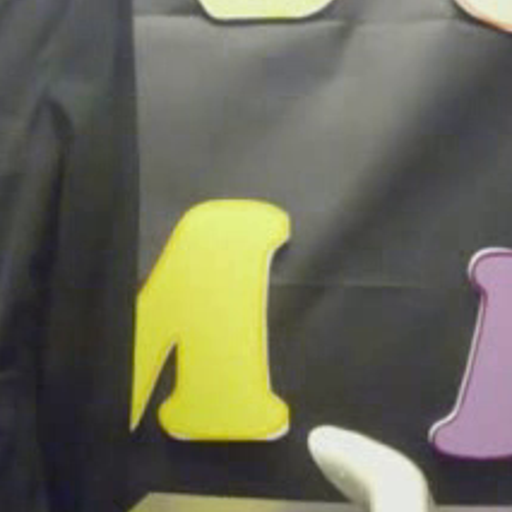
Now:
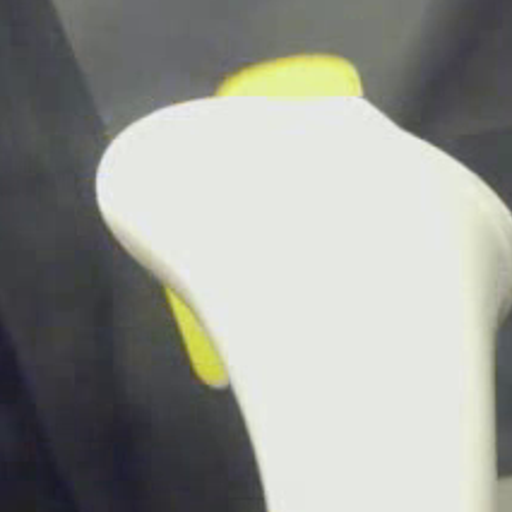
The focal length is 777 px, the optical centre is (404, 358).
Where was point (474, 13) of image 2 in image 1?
[387, 197]
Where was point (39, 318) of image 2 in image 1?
[63, 240]
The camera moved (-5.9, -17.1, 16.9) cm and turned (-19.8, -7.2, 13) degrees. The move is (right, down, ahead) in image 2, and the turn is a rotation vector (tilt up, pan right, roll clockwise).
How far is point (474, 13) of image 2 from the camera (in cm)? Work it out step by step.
In image 1: (387, 197)
Lens distortion: too large to triangulate
Depth: about 62.1 cm
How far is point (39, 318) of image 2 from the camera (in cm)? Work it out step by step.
In image 1: (63, 240)
Lens distortion: too large to triangulate
Depth: about 24.5 cm
